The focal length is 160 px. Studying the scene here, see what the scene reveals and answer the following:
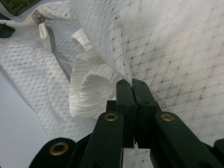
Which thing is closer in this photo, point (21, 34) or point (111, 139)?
point (111, 139)

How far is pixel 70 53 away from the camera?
0.23 metres

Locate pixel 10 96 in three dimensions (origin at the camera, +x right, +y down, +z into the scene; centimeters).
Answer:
(-14.1, 1.7, 22.5)

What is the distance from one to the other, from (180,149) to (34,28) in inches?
9.91

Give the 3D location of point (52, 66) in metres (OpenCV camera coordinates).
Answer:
(-0.083, -0.024, 0.225)

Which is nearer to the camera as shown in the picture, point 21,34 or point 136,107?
point 136,107

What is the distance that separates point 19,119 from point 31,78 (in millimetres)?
57

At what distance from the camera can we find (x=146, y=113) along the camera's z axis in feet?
0.26

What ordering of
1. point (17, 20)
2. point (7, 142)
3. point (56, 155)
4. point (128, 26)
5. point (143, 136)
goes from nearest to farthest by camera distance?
point (56, 155)
point (143, 136)
point (128, 26)
point (7, 142)
point (17, 20)

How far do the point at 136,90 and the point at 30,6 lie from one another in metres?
0.26

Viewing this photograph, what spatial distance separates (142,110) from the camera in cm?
7.8

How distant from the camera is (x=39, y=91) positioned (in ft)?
0.72

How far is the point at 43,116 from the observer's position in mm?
211

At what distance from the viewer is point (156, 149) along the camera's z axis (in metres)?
0.07

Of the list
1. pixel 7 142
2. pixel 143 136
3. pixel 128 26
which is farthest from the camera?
pixel 7 142

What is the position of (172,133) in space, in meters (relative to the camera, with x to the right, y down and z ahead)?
(0.023, 0.019, 0.061)

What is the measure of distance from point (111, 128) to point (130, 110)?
0.059 ft

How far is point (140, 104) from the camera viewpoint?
0.08 m

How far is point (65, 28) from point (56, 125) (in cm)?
13.7

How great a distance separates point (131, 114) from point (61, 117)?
14.9 centimetres

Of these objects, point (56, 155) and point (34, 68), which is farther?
point (34, 68)

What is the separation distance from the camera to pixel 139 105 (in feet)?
0.26

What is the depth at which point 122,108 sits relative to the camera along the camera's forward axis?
80 millimetres
